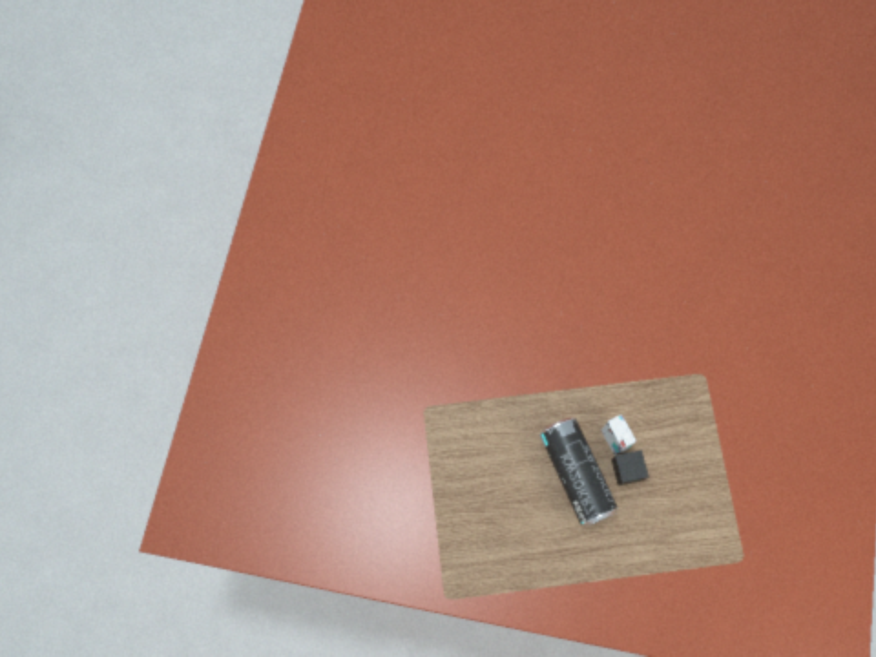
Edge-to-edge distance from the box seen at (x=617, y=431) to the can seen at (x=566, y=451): 1.2 inches
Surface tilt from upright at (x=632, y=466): 90 deg
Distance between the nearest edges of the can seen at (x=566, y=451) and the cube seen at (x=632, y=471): 0.7 inches
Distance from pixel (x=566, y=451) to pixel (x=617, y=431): 2.8 inches
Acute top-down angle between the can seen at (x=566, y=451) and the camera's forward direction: 18 deg
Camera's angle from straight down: 18 deg
